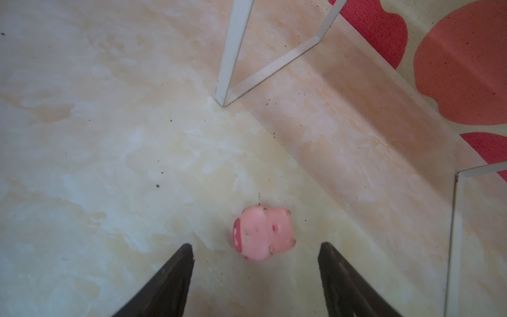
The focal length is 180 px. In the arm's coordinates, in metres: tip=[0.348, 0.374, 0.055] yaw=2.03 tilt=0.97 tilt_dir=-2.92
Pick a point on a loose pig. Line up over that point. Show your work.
Loose pig: pixel (263, 236)
Going straight down, the gripper lands at: (247, 251)
Offset right in the picture ≈ 0.010 m
Offset up in the picture ≈ 0.007 m
Picture right, in the arm's axes = (cos(yaw), sin(yaw)) = (cos(2.03), sin(2.03)) = (-0.443, 0.896)
Picture up, in the arm's axes = (-sin(yaw), cos(yaw)) = (-0.896, -0.443)
Move = offset right × picture right + offset up × picture up = 0.010 × (-0.443, 0.896) + 0.007 × (-0.896, -0.443) = (-0.011, 0.006) m
Target = tip + move = (0.348, 0.374) + (-0.011, 0.006) = (0.337, 0.380) m
Length of the move = √((-0.011)² + 0.006²) = 0.013 m
Lined up already (within 0.02 m)? 0.013 < 0.02, so yes
